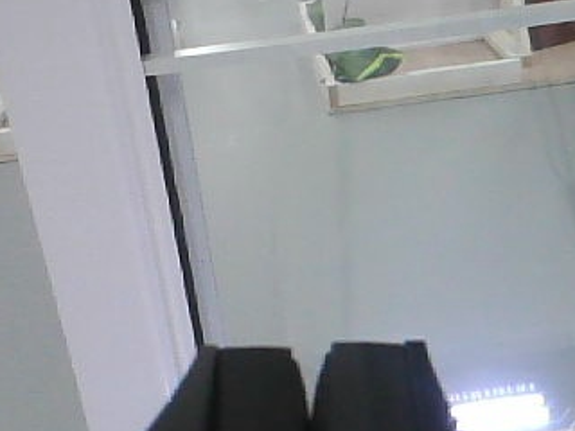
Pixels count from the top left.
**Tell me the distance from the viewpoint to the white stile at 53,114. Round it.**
The range from the camera to the white stile at 53,114 is 0.50 m.

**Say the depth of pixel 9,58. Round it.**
The range from the camera to pixel 9,58 is 0.49 m.

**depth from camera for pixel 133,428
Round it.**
The range from the camera to pixel 133,428 is 0.61 m.

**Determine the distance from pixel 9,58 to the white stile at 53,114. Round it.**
The distance separating pixel 9,58 and the white stile at 53,114 is roughly 0.04 m.

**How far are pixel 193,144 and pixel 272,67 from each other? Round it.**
A string stretched from pixel 193,144 to pixel 272,67 would measure 0.07 m.

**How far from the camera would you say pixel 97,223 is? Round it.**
In this image, the depth of pixel 97,223 is roughly 0.53 m.

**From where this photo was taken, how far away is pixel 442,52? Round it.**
Pixel 442,52 is at a depth of 0.51 m.

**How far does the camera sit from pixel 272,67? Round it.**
Pixel 272,67 lies at roughly 0.51 m from the camera.

